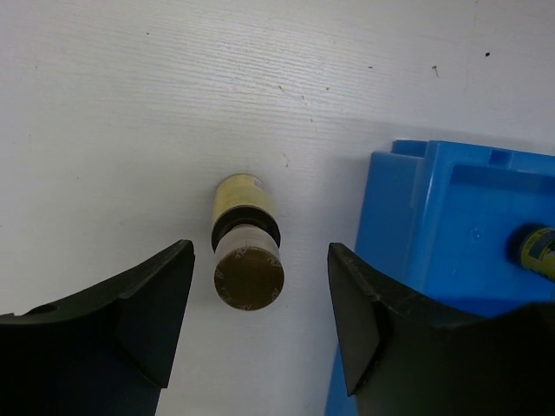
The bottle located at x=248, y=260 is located 0.020 m from the end effector's fingertips.
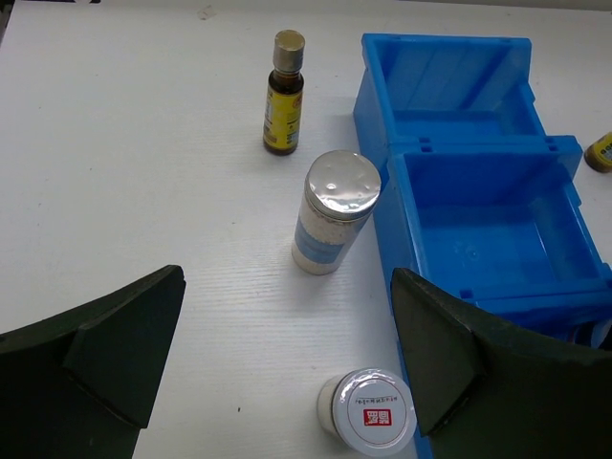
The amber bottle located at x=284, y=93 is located 0.282 m from the end effector's fingertips.
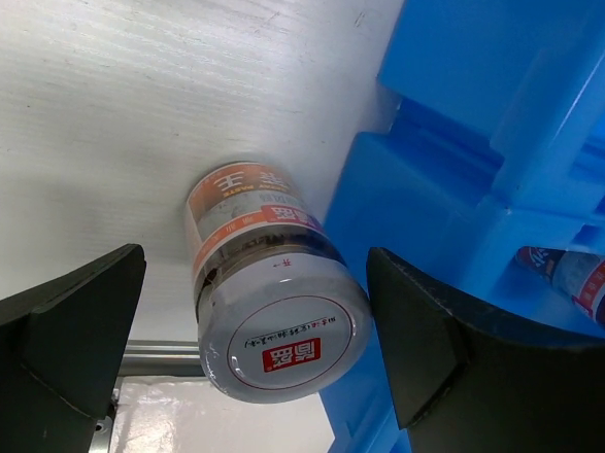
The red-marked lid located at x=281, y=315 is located 0.030 m from the end effector's fingertips.
